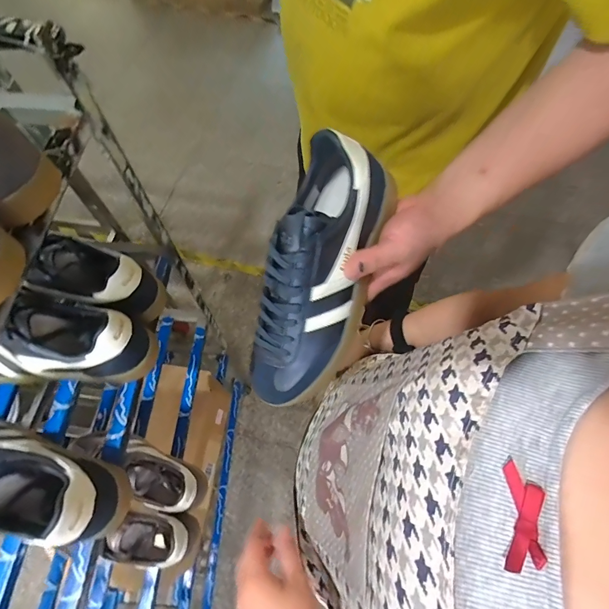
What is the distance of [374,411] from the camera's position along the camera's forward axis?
292 millimetres

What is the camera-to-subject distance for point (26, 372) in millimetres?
446

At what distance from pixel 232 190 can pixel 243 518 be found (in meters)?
1.49

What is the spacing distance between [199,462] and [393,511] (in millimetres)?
743

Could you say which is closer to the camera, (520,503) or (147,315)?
(520,503)

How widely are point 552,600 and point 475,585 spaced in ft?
0.10

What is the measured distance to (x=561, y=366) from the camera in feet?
0.62

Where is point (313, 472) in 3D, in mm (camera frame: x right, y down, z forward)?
(10, 177, 379)

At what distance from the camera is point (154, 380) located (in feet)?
2.43

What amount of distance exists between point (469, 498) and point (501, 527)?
0.02 m

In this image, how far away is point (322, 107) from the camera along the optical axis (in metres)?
0.53

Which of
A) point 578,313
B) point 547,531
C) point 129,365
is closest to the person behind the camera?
point 547,531

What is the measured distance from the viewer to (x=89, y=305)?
1.480 ft

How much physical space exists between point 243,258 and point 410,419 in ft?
5.13

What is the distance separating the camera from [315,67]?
19.53 inches

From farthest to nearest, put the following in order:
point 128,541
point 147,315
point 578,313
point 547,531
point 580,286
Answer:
point 128,541 → point 147,315 → point 580,286 → point 578,313 → point 547,531

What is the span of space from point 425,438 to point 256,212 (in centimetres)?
178.5

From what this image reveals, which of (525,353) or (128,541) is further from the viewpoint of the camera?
(128,541)

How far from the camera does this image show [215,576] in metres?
1.05

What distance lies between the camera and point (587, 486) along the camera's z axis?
156 millimetres

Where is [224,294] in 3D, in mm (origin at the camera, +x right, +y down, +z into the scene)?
(-363, -46, 1628)

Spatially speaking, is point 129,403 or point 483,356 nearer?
point 483,356

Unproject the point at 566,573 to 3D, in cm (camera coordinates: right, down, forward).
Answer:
(10.9, 11.2, 15.0)
